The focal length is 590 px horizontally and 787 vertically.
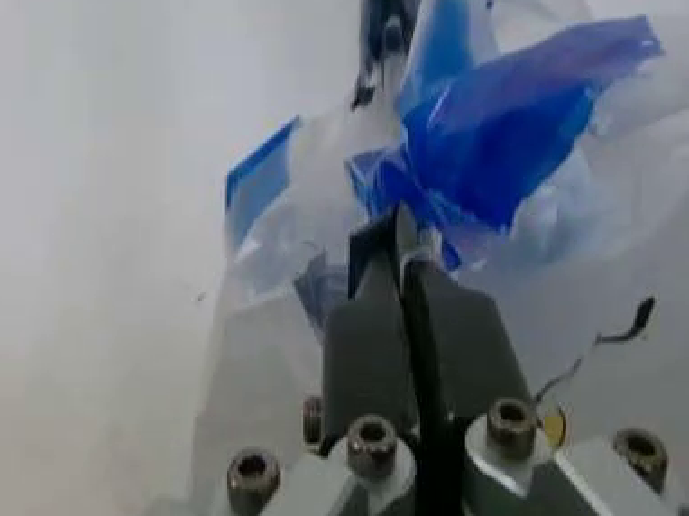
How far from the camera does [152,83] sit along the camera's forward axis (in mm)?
541

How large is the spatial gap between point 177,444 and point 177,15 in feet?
1.040

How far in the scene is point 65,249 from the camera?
1.982 feet

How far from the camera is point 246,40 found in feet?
1.661

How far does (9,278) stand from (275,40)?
37.2 cm

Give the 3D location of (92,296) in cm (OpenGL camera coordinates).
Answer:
(-26.2, -3.0, -60.3)

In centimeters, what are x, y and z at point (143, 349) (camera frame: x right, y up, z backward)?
(-20.5, -7.0, -59.3)

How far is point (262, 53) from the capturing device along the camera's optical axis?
0.503 m

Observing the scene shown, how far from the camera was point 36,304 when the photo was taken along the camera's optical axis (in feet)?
2.062

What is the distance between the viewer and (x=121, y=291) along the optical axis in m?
0.591

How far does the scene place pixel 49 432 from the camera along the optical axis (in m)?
0.653

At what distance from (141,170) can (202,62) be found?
0.340 feet

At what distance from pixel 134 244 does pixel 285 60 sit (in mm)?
211

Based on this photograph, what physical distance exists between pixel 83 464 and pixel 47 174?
0.797 ft

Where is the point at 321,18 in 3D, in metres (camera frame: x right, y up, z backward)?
(-0.018, 0.147, -0.483)

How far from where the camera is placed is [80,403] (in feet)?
2.073

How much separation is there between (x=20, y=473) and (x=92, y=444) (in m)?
0.119

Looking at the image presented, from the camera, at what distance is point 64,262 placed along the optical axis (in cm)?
60.8
